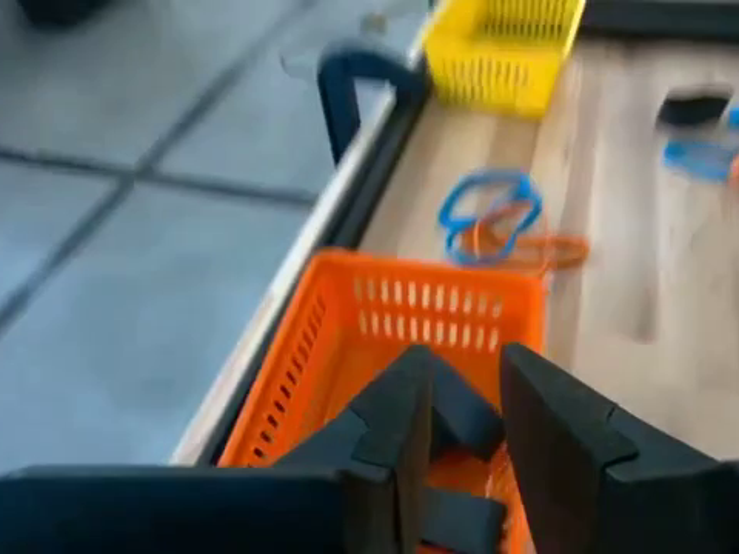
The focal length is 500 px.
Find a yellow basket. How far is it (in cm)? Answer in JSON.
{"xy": [516, 66], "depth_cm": 37.8}
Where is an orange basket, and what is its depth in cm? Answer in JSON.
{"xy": [376, 305], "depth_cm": 25.9}
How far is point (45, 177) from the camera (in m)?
1.846
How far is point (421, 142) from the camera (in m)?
0.394
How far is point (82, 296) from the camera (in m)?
1.461
